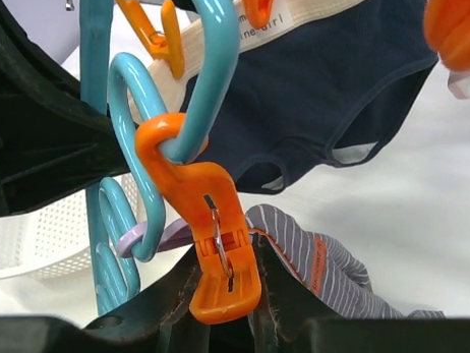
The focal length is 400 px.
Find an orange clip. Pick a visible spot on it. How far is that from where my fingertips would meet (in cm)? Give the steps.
Where the fingertips would meet: at (233, 245), depth: about 14.9 cm
Orange clip: at (228, 292), depth: about 9.5 cm
Forward = object depth - fingertip depth = 9.5 - 14.9 = -5.4 cm
Right of the fingertips: about 0.1 cm
Down from the fingertips: about 0.4 cm
Straight-line distance = sqrt(forward^2 + right^2 + down^2) = sqrt((-5.4)^2 + 0.1^2 + 0.4^2) = 5.4 cm
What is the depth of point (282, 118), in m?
0.350
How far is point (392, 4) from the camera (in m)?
0.287
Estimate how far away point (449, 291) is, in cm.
42.3
